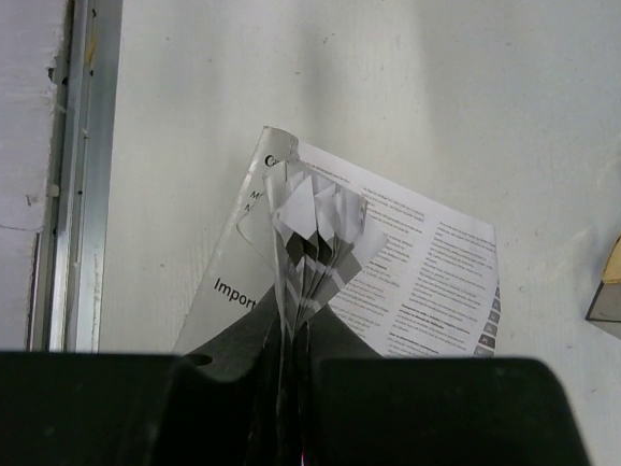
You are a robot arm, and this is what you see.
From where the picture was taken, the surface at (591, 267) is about 28.0 cm away.
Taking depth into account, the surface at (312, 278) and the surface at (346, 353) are 2.3 cm apart.
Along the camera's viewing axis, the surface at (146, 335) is 28.1 cm out.
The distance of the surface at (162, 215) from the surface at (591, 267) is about 29.6 cm.
